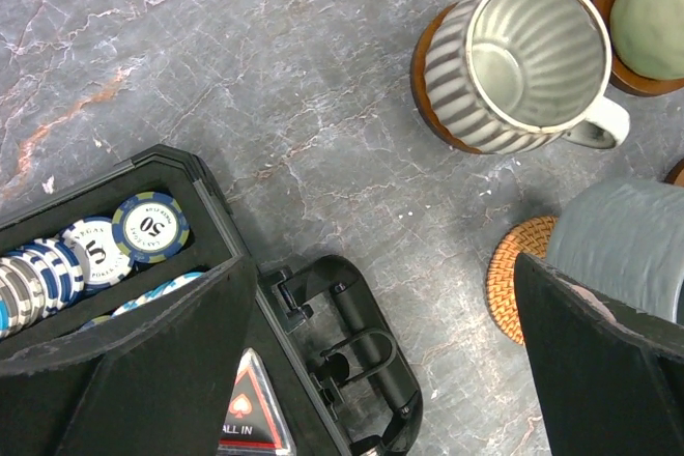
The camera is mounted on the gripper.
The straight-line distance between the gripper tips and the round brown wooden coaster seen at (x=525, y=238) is 20.6 centimetres.
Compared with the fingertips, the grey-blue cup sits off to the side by 13.3 centimetres right.
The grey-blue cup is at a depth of 20.2 centimetres.
